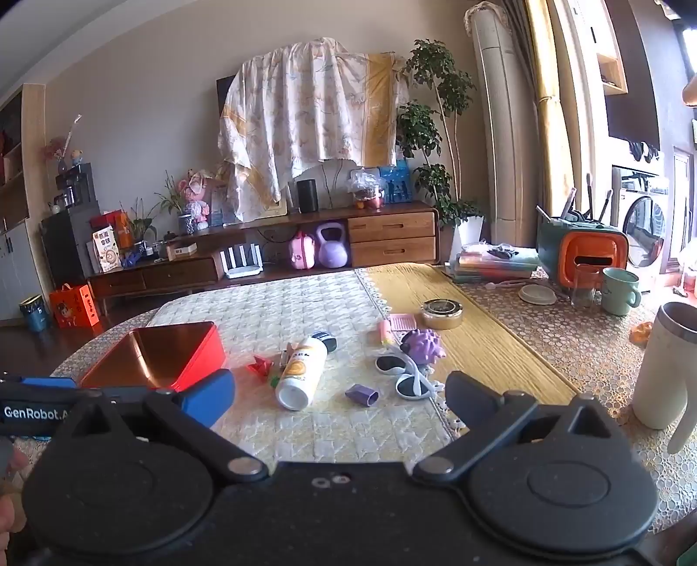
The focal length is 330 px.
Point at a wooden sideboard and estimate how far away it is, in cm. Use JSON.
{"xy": [395, 232], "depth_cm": 180.5}
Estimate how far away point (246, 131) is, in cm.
178.7
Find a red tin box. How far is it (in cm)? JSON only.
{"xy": [173, 356], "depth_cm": 50.7}
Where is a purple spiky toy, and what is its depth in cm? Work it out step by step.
Location: (422, 346)
Edge pixels: (415, 330), (428, 364)
Apparent size = sqrt((428 - 415)**2 + (364 - 330)**2) = 36 px
Actual size ~ 4.8 cm
Depth = focal length * actual size / apparent size = 330 * 4.8 / 36 = 44.0 cm
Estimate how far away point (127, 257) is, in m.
1.987
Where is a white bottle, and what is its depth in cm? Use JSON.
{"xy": [296, 388], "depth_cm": 35.6}
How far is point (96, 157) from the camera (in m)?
1.886
